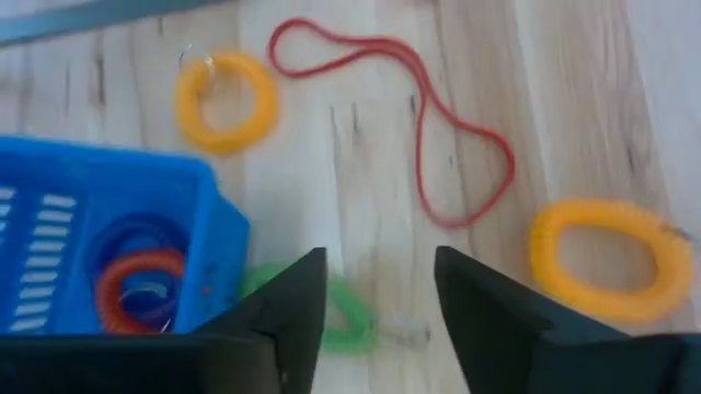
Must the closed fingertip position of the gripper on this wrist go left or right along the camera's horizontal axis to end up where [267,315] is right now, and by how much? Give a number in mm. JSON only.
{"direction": "left", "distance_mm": 25}

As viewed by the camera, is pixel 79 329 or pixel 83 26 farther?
pixel 83 26

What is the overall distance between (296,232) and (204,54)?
10.4 cm

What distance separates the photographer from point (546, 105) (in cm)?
14.9

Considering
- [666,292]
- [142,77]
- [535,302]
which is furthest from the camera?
[142,77]

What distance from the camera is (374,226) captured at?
0.154 metres

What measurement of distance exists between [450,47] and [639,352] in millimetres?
148

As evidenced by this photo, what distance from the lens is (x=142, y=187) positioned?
0.477 ft

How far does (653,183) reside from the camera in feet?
0.454

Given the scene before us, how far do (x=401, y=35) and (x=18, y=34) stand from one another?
217 millimetres

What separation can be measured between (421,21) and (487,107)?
0.052 metres

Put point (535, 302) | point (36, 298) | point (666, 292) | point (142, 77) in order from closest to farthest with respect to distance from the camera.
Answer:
point (535, 302), point (666, 292), point (36, 298), point (142, 77)

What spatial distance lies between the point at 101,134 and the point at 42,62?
2.40 inches

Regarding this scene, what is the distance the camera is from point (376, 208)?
0.155 metres

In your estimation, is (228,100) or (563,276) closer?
(563,276)

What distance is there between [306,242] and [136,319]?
0.079 metres

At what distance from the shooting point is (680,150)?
138mm

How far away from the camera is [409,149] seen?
0.156 m

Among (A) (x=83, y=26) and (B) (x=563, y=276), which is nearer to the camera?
(B) (x=563, y=276)

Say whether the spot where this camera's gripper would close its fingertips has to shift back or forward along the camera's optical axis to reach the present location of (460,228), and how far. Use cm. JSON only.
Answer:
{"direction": "forward", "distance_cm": 3.8}

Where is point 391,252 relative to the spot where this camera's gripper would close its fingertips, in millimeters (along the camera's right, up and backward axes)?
(6, -3, -41)

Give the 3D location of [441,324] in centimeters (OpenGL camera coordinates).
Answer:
(3.6, -5.1, -14.4)

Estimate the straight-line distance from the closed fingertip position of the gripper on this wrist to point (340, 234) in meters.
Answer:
0.049

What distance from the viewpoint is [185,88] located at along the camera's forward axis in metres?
0.174

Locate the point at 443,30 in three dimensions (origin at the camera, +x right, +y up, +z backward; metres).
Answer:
(0.041, 0.078, -0.161)

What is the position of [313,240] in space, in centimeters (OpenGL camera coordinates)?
(-1.7, -1.8, -15.7)

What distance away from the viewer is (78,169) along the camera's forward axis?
0.425 ft
